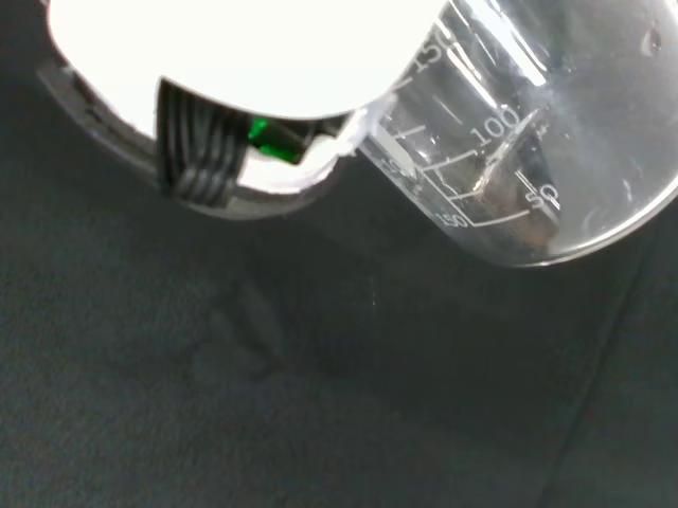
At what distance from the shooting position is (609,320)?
1.244ft

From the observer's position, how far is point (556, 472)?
0.38m

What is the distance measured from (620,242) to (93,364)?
0.941 ft

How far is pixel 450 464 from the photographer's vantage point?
34.4cm

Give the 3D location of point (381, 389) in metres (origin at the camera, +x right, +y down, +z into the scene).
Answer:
(0.020, 0.067, 0.319)

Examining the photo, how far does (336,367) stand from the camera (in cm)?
30.7

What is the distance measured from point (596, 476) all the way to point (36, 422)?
31.3 centimetres

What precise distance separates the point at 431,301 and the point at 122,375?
14.9 centimetres

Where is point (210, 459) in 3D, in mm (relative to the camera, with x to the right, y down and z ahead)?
(-58, 90, 286)

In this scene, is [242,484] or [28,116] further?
[242,484]

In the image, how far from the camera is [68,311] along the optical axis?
0.830 feet

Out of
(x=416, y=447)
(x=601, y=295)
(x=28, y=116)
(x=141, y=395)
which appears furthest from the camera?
(x=601, y=295)

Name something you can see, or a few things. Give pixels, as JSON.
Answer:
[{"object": "clear beaker", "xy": [550, 138]}]

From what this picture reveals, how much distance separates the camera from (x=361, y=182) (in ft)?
0.98

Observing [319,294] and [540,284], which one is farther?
[540,284]

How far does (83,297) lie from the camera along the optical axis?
25.5cm

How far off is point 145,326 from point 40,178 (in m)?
0.07

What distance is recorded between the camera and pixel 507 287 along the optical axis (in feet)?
1.13
